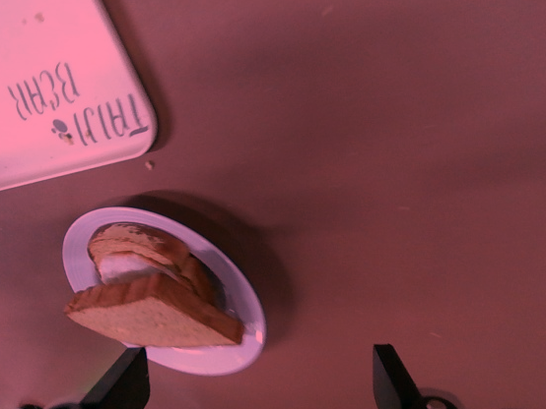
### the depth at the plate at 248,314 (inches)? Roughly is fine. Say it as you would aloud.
fourteen inches

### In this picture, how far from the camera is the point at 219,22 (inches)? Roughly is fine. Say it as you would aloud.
ten inches

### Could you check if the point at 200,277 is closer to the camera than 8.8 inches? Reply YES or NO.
NO

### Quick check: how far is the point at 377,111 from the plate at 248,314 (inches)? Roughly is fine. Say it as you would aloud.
eight inches

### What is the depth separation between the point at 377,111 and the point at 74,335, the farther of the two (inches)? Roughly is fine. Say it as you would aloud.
eleven inches

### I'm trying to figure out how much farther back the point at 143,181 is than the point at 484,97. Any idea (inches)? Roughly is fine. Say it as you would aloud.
five inches

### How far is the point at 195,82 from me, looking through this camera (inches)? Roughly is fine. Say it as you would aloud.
eleven inches

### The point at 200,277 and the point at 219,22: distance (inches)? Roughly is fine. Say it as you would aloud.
eight inches

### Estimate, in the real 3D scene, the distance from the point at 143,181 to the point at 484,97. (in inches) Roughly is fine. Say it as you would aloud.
eleven inches

